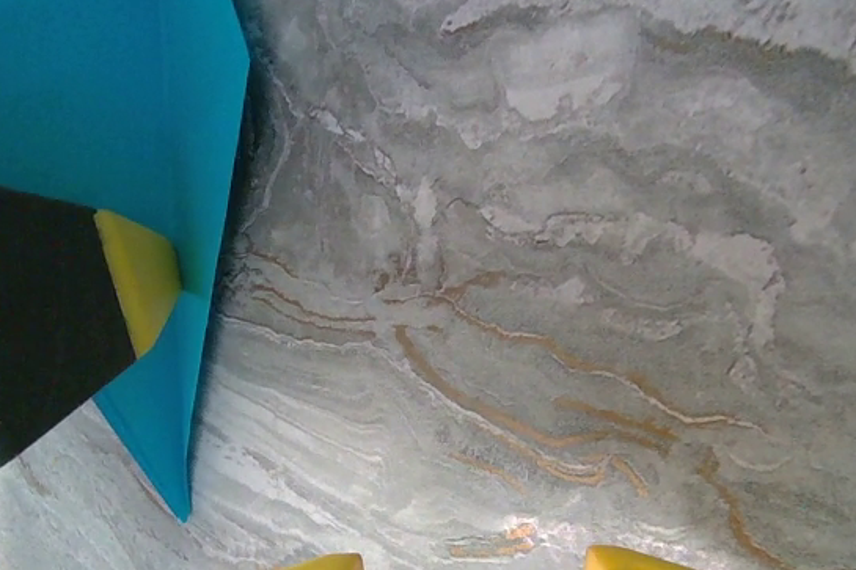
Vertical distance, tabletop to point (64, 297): 4 cm
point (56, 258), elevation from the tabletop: 4 cm
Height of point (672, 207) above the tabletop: 0 cm
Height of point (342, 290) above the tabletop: 0 cm
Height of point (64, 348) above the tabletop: 4 cm
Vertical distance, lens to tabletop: 10 cm
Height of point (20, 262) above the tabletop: 5 cm
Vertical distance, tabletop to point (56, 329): 4 cm
